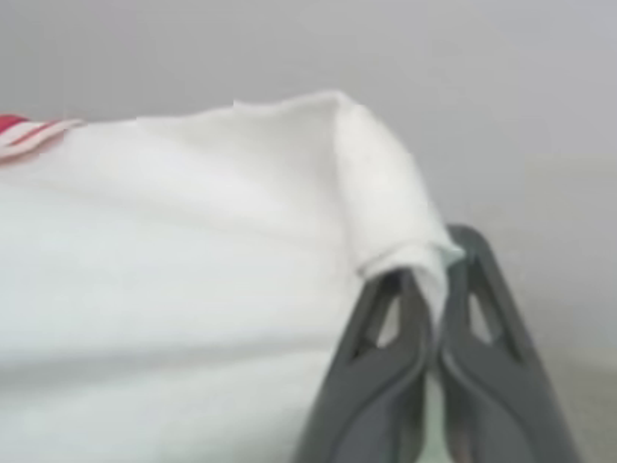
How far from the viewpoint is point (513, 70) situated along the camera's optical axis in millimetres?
501

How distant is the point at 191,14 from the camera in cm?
50.4

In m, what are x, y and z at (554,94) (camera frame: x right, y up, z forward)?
(0.175, 0.098, 0.509)

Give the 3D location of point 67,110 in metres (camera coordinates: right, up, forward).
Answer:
(-0.173, 0.089, 0.566)

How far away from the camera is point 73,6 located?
51.1 cm

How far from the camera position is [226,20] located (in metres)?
0.504

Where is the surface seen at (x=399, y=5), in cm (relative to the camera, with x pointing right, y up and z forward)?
(6.0, 14.9, 48.0)

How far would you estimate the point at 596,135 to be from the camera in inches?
20.75

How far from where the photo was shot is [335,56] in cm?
51.1

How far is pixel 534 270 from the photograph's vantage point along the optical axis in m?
0.627

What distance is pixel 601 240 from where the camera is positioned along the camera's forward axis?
595 millimetres

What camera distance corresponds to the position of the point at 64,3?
0.510m
